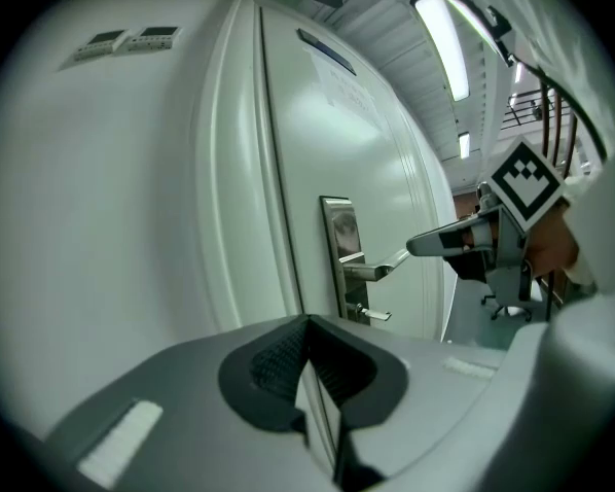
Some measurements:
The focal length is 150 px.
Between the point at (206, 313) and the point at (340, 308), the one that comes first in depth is the point at (206, 313).
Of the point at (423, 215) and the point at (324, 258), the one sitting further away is the point at (423, 215).
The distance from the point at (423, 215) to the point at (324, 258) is 0.647 meters.
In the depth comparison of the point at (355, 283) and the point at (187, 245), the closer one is the point at (187, 245).
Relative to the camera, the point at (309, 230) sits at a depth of 0.206 meters.
